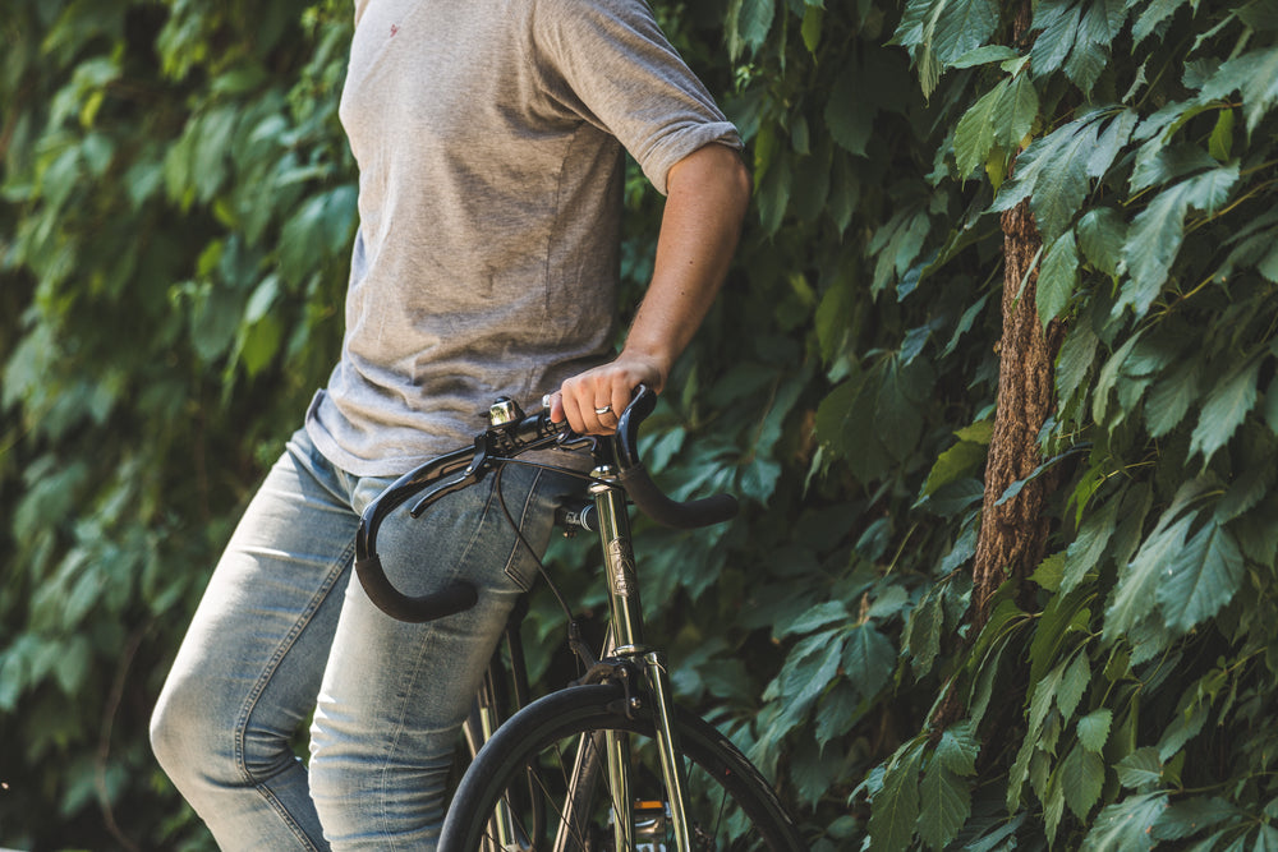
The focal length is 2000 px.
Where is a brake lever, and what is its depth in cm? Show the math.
Location: (463, 479)
Edges: (414, 517), (492, 446)
Span in pixels = sqrt((492 - 414)^2 + (517 - 446)^2) = 105 px
Physical span: about 11.0 cm
Distance = focal length * physical span / span in pixels = 2000 * 11.0 / 105 = 209.5 cm
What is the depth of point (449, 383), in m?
2.238
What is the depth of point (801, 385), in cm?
287.0
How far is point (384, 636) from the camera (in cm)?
216.0
